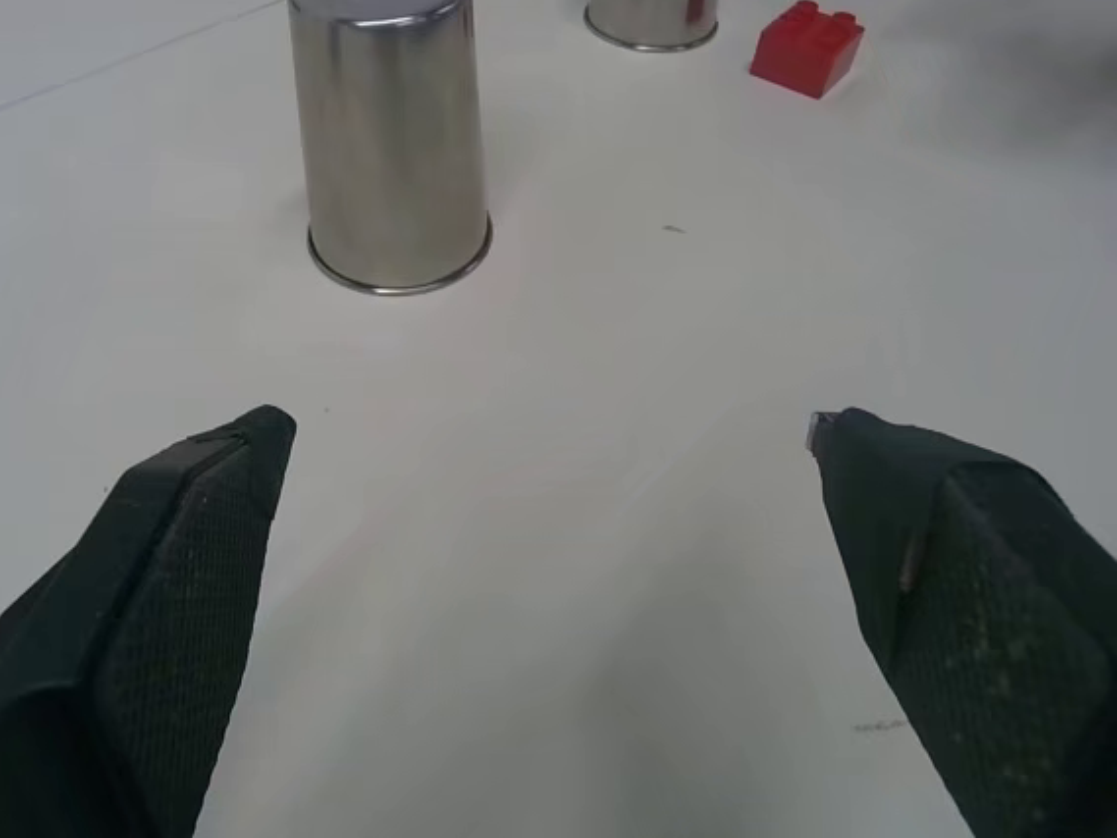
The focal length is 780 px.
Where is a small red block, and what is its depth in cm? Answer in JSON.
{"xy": [805, 52], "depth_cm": 29.5}
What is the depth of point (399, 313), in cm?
23.0
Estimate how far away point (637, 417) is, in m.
0.200
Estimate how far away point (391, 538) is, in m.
0.178
